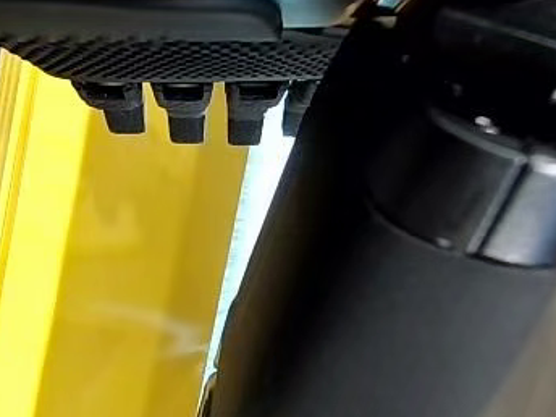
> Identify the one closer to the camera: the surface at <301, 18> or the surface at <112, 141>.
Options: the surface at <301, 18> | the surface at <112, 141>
the surface at <301, 18>
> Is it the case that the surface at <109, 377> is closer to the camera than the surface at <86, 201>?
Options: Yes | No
No
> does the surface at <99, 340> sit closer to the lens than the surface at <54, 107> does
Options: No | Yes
No
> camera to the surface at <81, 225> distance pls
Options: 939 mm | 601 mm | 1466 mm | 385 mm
601 mm
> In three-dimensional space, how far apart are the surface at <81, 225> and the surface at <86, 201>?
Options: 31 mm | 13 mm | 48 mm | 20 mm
31 mm
